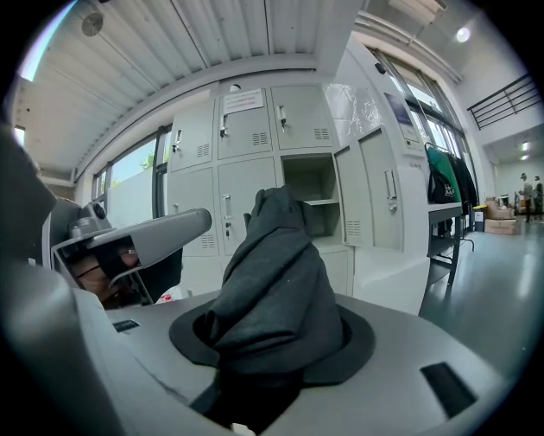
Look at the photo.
- Does the camera see the spot at pixel (177, 264) from a shorter distance than the spot at pixel (253, 183)? Return a boolean.
- true
- In terms of distance from the camera, by what margin does the spot at pixel (186, 285) exceed the spot at pixel (351, 163)? Use a full sentence.
- From the viewpoint, the spot at pixel (186, 285) is farther than the spot at pixel (351, 163) by approximately 0.118 m.
- How much distance separates the camera from the spot at pixel (211, 133)? Use a full sentence.
- The distance between the camera and the spot at pixel (211, 133) comes out to 0.559 m.
- Please report how much more distance separates the camera from the spot at pixel (347, 290) than from the spot at pixel (155, 252). Use a full sentence.
- How much farther the spot at pixel (347, 290) is than the spot at pixel (155, 252) from the camera: 0.443 m.
- Next, the distance between the spot at pixel (347, 290) and the spot at pixel (186, 285). Use a full sentence.
- The distance of the spot at pixel (347, 290) from the spot at pixel (186, 285) is about 0.812 m.
- how far is it the spot at pixel (211, 133) to the spot at pixel (253, 183)
Use a full sentence.
- The direct distance between the spot at pixel (211, 133) and the spot at pixel (253, 183) works out to 0.357 m.
